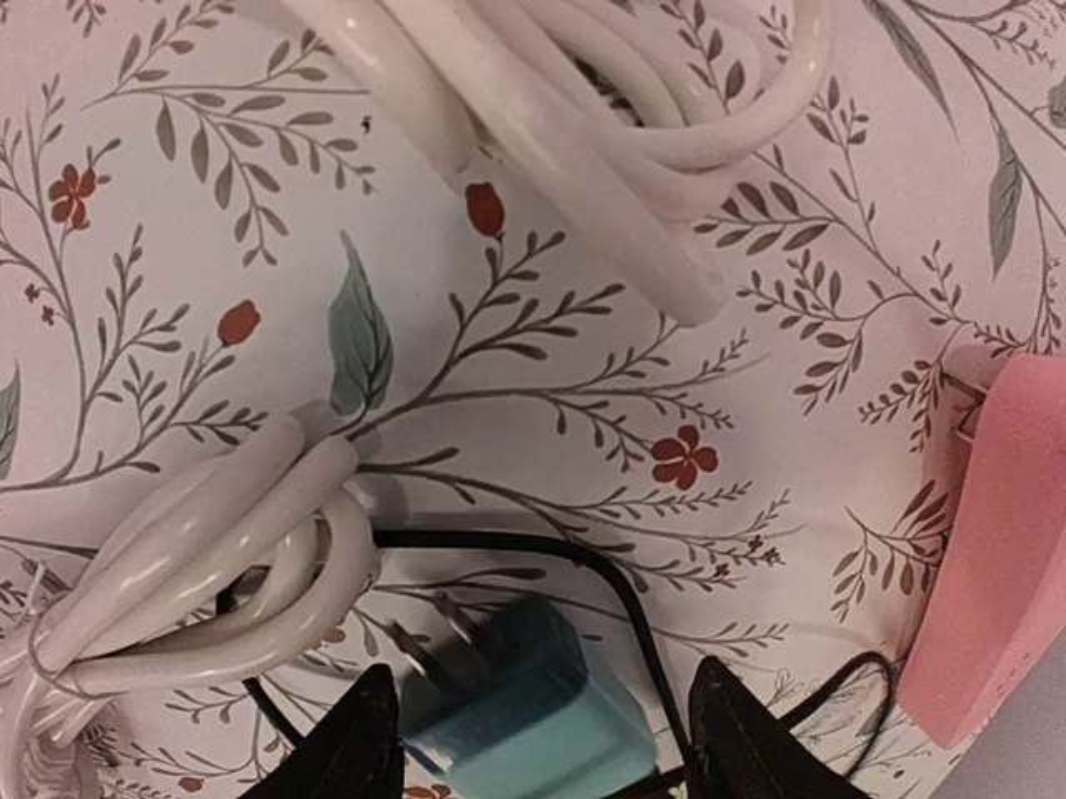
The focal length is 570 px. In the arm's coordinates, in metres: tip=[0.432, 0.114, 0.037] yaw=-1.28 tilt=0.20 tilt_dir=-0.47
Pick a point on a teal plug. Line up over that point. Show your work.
Teal plug: pixel (517, 711)
Going straight down, the gripper lands at: (538, 669)
Gap right in the image ~ -0.004 m
Gap up in the image ~ -0.008 m
Image right, in the arm's axes = (cos(yaw), sin(yaw)) = (cos(-1.28), sin(-1.28)) = (0.287, -0.958)
Image up, in the arm's axes = (-sin(yaw), cos(yaw)) = (0.958, 0.287)
Move = gap right * image right + gap up * image up = -0.004 * (0.287, -0.958) + (-0.008) * (0.958, 0.287) = (-0.009, 0.002) m
Goal = tip + move = (0.432, 0.114) + (-0.009, 0.002) = (0.423, 0.116) m
Distance to move = sqrt((-0.009)**2 + 0.002**2) = 0.009 m
Lined up to begin with (within 0.02 m)? 0.009 < 0.02, so yes
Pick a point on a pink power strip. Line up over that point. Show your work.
Pink power strip: pixel (996, 606)
Going straight down, the gripper lands at: (538, 669)
Gap right in the image ~ 0.110 m
Gap up in the image ~ -0.002 m
Image right, in the arm's axes = (cos(yaw), sin(yaw)) = (cos(-1.28), sin(-1.28)) = (0.287, -0.958)
Image up, in the arm's axes = (-sin(yaw), cos(yaw)) = (0.958, 0.287)
Move = gap right * image right + gap up * image up = 0.110 * (0.287, -0.958) + (-0.002) * (0.958, 0.287) = (0.030, -0.106) m
Goal = tip + move = (0.432, 0.114) + (0.030, -0.106) = (0.462, 0.008) m
Distance to move = sqrt(0.030**2 + (-0.106)**2) = 0.110 m
Lined up to begin with (within 0.02 m)? 0.110 >= 0.02, so no
